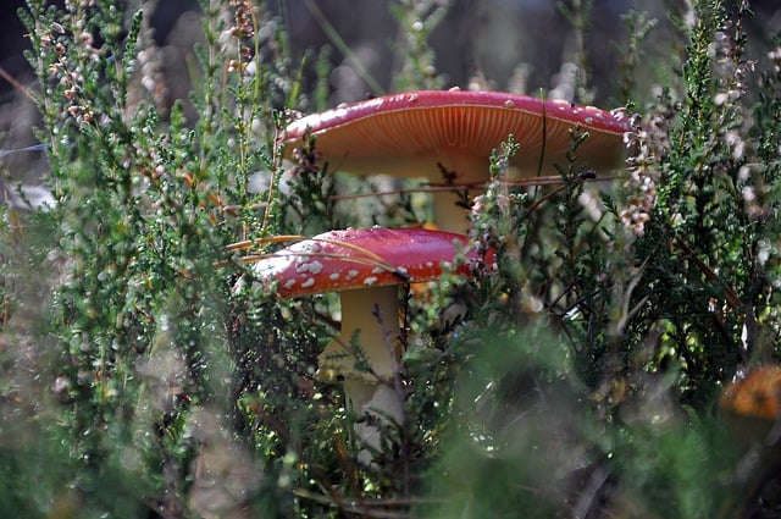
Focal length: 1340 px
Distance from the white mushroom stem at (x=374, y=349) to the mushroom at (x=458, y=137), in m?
Approx. 0.109 meters
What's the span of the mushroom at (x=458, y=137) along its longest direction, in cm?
Approx. 14.7 centimeters
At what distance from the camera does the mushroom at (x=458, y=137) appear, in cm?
Approx. 58.3 centimeters
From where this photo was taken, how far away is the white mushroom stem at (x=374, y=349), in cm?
Approx. 53.1 centimeters
